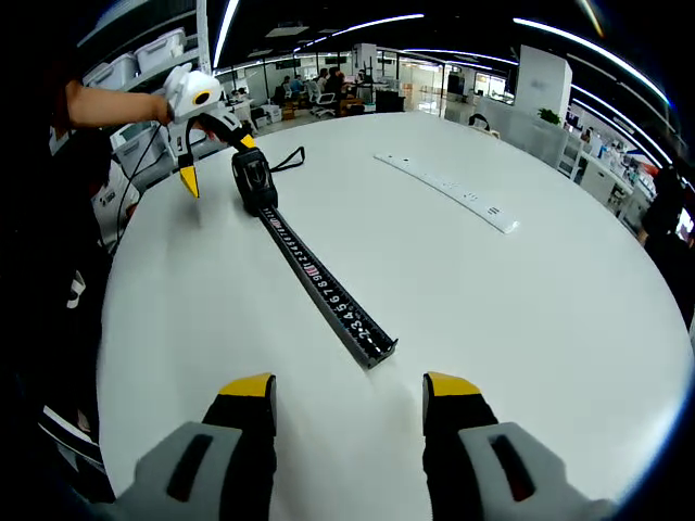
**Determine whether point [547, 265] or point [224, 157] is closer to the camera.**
Point [547, 265]

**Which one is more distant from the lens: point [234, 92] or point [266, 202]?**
Point [234, 92]

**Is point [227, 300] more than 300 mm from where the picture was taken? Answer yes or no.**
No

